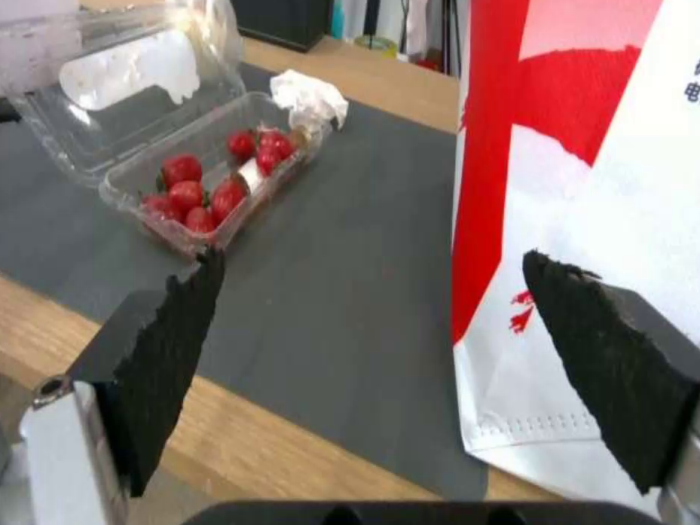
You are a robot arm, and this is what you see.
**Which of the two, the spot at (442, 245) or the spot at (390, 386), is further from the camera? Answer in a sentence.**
Checking the spot at (442, 245) against the spot at (390, 386), the farther from the camera turns out to be the spot at (442, 245).

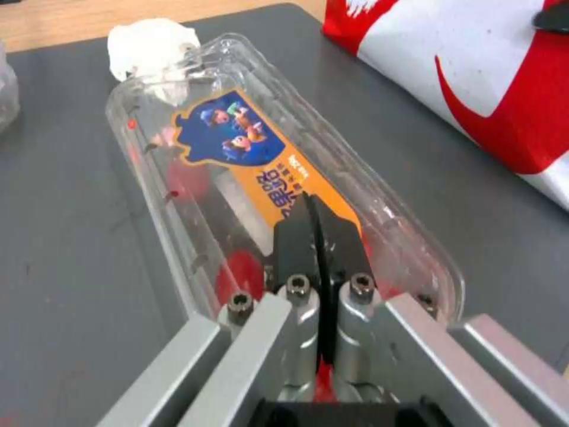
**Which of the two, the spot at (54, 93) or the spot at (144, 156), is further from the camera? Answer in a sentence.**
Checking the spot at (54, 93) against the spot at (144, 156), the farther from the camera turns out to be the spot at (54, 93).

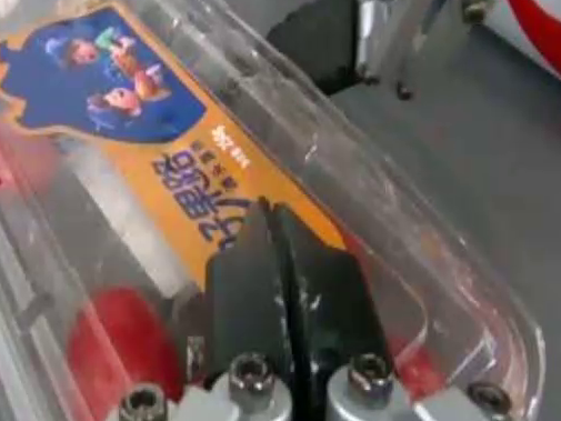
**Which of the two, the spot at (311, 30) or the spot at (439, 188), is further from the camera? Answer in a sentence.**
Checking the spot at (311, 30) against the spot at (439, 188), the farther from the camera turns out to be the spot at (439, 188).

